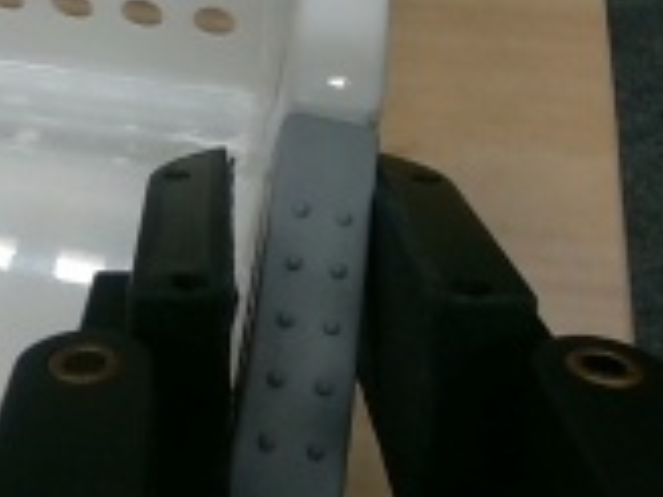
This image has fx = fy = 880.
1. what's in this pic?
Two black gripper fingers straddle a grey, bumpy strip on the edge of a white plastic container with round holes, next to a light wood surface.
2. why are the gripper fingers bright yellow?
They're not yellow, they're black.
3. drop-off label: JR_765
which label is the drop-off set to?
JR_765
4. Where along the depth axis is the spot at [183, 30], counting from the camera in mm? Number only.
187
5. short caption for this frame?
Gripper at a white bin's edge
